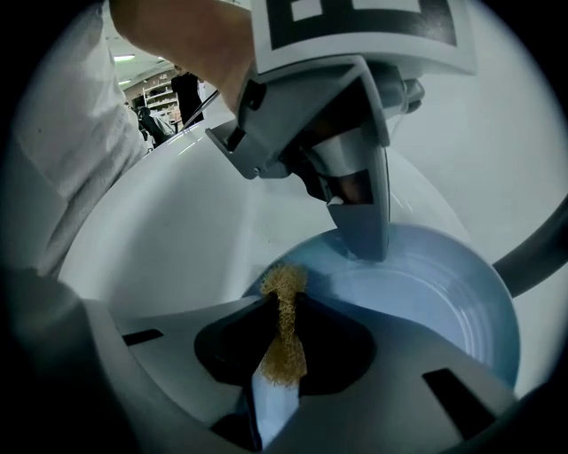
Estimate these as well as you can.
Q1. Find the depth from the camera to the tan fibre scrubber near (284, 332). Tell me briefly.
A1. Roughly 0.077 metres.

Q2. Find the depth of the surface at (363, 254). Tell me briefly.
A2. Roughly 0.117 metres.

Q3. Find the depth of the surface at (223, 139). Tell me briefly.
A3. Roughly 0.103 metres.

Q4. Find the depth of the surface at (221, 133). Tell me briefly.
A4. Roughly 0.103 metres.

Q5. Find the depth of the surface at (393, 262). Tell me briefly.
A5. Roughly 0.098 metres.

